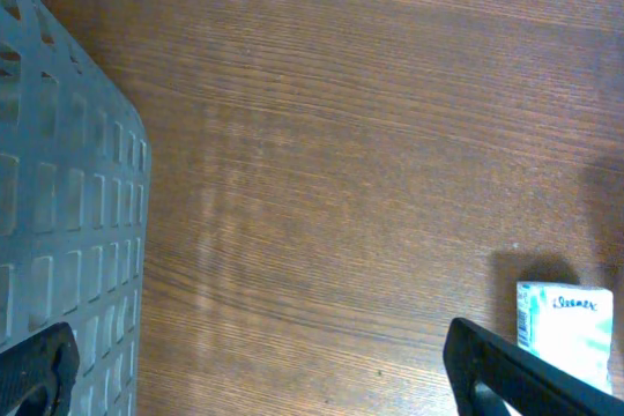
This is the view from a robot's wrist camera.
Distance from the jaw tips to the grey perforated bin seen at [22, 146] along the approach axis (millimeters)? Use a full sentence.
In the pointing direction, the distance still to close between the jaws and the grey perforated bin seen at [22, 146] is 61 millimeters.
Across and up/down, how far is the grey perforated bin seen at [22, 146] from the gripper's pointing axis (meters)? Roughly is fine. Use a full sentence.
The in-plane displacement from the gripper axis to the grey perforated bin seen at [22, 146] amounts to 0.09 meters left and 0.03 meters up.
